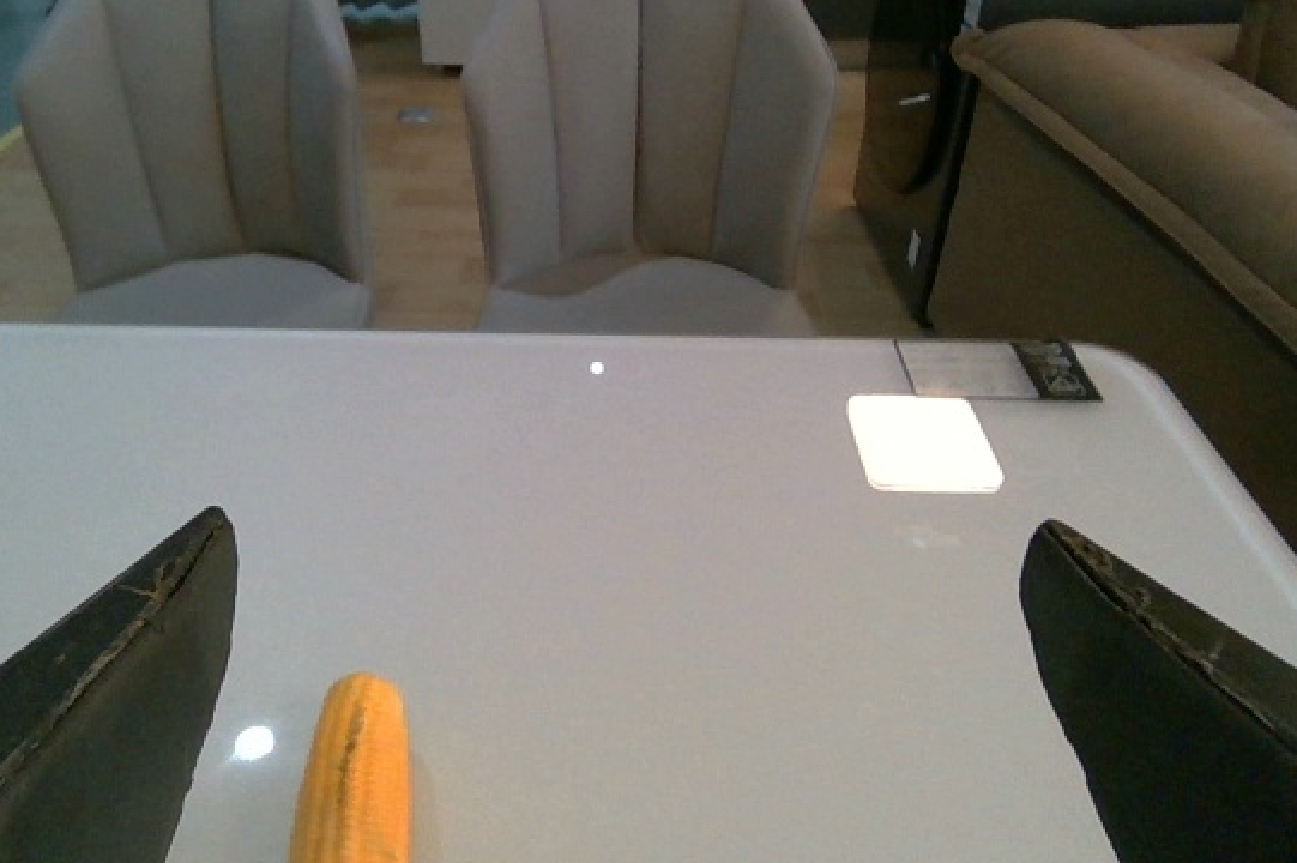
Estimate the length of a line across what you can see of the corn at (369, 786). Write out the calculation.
Actual size ≈ 4.3 cm
Opposite edges: (303, 786), (408, 786)
Apparent size = 408 − 303 = 105 px
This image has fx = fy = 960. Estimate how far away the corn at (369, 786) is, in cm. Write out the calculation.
Depth = focal length × actual size / apparent size = 960 × 4.3 / 105 = 39.3 cm
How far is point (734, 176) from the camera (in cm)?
131.0
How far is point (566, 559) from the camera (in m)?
0.57
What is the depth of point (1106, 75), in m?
1.34
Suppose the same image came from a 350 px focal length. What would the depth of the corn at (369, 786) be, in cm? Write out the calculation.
Depth = focal length × actual size / apparent size = 350 × 4.3 / 105 = 14.3 cm
